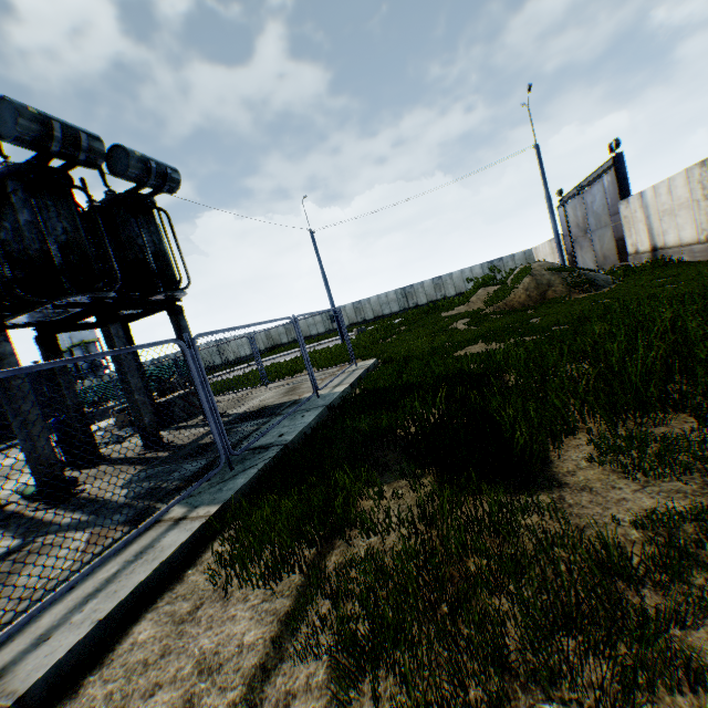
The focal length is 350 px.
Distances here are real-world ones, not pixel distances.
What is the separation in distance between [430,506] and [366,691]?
168cm

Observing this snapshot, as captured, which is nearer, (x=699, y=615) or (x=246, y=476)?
(x=699, y=615)

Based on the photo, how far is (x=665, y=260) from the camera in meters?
16.5

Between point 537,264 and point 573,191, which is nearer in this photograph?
point 537,264

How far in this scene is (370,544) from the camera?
2.96 m

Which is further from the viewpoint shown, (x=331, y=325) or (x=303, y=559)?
(x=331, y=325)

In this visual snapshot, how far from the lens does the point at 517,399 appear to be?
4.81m

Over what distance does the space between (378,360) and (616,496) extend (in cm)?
1063

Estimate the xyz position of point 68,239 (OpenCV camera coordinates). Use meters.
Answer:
(-6.20, -2.48, 7.68)

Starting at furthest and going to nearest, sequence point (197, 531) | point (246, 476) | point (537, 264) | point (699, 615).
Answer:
point (537, 264) → point (246, 476) → point (197, 531) → point (699, 615)

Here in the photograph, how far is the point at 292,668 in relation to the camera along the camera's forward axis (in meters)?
2.17

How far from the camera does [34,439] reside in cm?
630

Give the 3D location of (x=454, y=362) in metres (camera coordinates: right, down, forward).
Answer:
(2.50, 0.21, 8.83)

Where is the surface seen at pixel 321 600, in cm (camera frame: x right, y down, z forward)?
(-24, 184, 264)

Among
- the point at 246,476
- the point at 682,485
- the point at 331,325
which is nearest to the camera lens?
the point at 682,485

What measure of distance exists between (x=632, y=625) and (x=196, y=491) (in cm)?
495

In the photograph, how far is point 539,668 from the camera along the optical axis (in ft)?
5.65

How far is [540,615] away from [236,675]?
74.0 inches

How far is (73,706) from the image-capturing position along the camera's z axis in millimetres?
2354

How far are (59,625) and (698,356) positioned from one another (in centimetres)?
704

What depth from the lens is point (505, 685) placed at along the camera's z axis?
1.67 m

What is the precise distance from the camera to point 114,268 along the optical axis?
332 inches

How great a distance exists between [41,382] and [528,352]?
123 ft
